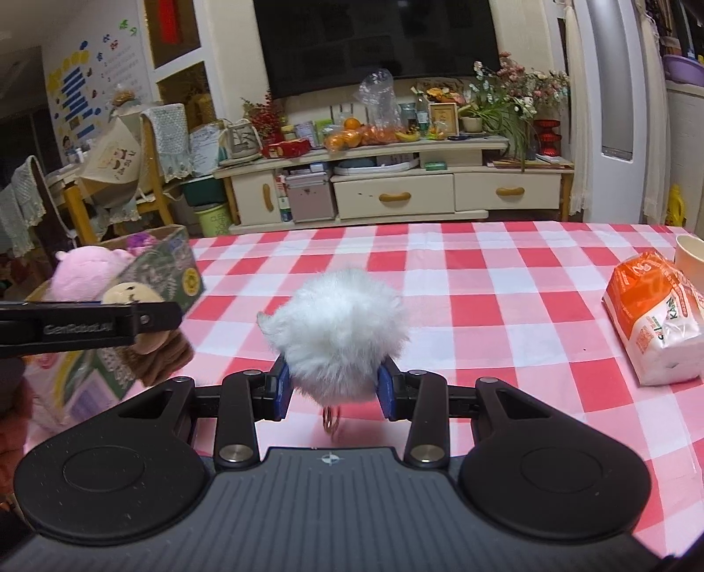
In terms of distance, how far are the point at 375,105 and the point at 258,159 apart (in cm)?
64.4

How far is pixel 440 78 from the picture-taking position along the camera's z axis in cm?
132.3

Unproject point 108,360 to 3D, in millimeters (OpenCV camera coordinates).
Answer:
(-215, 79, 247)

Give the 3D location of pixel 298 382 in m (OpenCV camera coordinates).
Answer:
(-0.013, 0.038, 0.112)

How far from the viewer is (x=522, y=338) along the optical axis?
0.857 ft

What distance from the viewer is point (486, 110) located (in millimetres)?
1257

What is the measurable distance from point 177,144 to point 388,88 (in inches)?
44.09

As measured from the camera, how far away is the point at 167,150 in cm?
142.2

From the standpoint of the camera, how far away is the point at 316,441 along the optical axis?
0.704 feet

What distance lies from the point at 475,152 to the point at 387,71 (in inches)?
20.73

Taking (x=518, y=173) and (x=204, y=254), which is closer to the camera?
(x=204, y=254)

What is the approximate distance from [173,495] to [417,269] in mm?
384

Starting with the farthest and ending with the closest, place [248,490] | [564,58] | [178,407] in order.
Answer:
[564,58] → [178,407] → [248,490]

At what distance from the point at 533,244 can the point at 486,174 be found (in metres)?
1.00

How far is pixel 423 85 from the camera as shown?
135.5 cm

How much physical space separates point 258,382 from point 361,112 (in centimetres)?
165.4

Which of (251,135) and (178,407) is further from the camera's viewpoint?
(251,135)

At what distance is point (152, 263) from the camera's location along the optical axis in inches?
12.53

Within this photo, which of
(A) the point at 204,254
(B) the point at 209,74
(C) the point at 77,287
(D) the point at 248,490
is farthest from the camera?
(B) the point at 209,74

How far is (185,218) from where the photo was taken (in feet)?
6.27

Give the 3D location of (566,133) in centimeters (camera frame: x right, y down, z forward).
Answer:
(116.1, -71.9, 121.6)

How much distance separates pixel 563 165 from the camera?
3.733 ft
